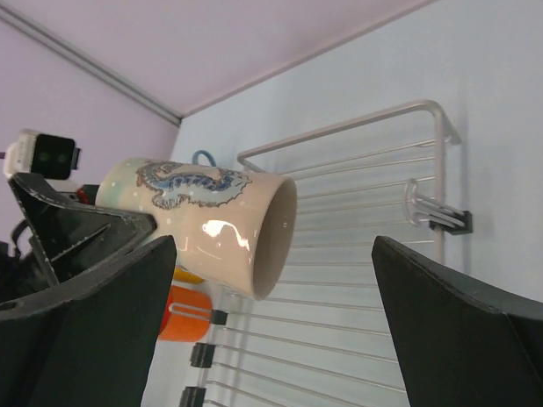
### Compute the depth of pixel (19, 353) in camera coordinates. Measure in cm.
6.3 cm

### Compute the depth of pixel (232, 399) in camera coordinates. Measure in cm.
48.5 cm

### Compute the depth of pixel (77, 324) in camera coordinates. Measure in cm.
8.0 cm

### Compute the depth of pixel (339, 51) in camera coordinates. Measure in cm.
60.8 cm

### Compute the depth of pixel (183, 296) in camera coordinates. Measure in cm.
54.2 cm

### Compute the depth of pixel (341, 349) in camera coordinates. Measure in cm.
40.5 cm

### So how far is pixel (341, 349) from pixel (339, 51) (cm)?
49.1 cm

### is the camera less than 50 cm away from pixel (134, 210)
Yes

